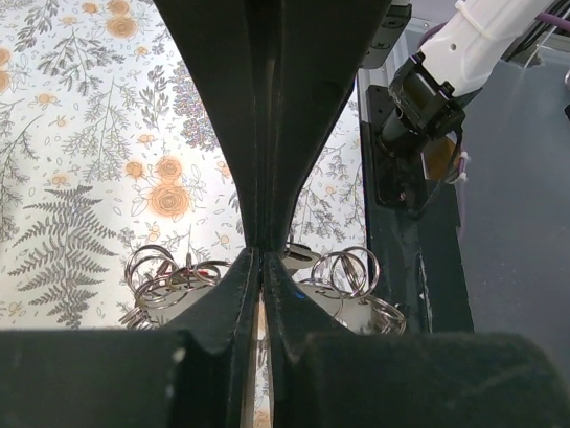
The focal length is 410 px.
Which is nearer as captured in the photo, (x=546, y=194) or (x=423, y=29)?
(x=546, y=194)

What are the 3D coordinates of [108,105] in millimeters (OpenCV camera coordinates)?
(-219, -135, 494)

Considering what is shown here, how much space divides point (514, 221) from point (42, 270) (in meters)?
0.580

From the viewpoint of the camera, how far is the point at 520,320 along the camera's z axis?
1.644ft

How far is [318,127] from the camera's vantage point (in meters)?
0.109

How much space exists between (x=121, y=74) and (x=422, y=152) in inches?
16.33

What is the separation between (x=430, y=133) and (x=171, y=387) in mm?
498

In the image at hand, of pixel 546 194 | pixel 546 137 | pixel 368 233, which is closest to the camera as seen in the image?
pixel 368 233

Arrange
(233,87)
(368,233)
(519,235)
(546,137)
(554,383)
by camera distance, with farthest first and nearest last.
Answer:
(546,137), (519,235), (368,233), (233,87), (554,383)

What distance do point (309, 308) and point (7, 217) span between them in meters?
0.430

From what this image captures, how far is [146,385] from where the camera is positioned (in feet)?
0.100

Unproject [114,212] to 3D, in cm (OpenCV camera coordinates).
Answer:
(-18.5, -0.1, 43.6)

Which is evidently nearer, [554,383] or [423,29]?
[554,383]

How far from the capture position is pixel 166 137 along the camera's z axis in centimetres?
49.4

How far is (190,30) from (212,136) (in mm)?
432

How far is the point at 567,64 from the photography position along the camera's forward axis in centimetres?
75.9

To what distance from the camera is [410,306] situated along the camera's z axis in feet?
1.551

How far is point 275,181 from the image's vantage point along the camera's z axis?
4.92 inches

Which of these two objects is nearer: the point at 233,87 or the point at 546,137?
the point at 233,87

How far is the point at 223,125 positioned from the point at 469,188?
535mm

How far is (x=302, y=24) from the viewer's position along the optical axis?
0.275 feet

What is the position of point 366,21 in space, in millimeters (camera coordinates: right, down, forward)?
(16, -39, 82)

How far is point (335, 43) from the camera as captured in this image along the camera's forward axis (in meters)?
0.088
